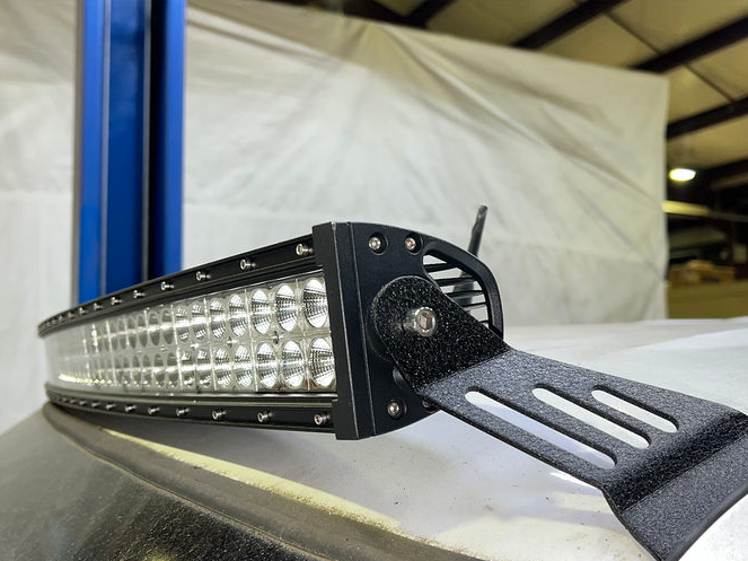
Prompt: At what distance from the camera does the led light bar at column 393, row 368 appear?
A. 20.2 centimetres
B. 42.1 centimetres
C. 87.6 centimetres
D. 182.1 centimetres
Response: B.

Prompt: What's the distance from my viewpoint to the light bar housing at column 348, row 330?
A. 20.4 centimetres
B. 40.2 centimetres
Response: B.

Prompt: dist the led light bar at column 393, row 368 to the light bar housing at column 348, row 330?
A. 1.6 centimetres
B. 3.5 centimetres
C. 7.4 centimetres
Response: B.

